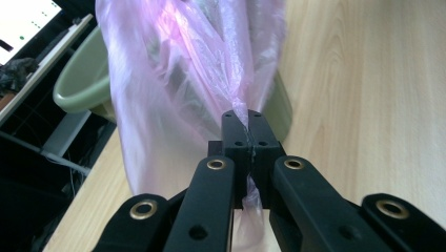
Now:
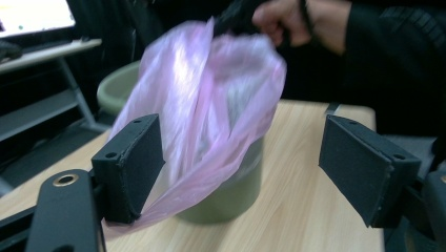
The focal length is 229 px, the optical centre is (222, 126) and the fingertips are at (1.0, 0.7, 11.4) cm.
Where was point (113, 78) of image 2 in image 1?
[68, 67]
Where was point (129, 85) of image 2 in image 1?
[99, 57]
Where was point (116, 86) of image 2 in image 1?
[77, 75]
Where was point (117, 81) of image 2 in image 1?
[76, 67]
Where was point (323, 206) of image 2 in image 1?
[376, 104]
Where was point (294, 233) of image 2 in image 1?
[344, 153]
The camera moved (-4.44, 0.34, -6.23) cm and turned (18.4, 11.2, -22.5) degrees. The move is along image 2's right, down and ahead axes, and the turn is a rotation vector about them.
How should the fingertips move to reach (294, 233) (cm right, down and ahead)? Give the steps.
In image 1: (344, 153)
Lens distortion: small
Without the rotation = (344, 153) rotated by (-18.4, -11.2, 22.5) degrees = (269, 266)
Shift in y = 266 - 233 = 33 px
Pixels from centre = 266 - 126 = 140 px
Depth = (focal length · move down - pixels from centre · move ahead) / shift = (229 · 0.34 - 140 · (-6.23)) / 33 = (77.86 - (-872.2)) / 33 = 950.06 / 33 = 28.8 cm
Right of the camera ≈ 9.0 cm
Down from the camera ≈ 13.6 cm
Offset = (right, down, depth) - fingertips = (9.0, 13.6, 28.8) - (1.0, 0.7, 11.4) = (8.0, 12.9, 17.4) cm
Is that point where the fingertips would close? no
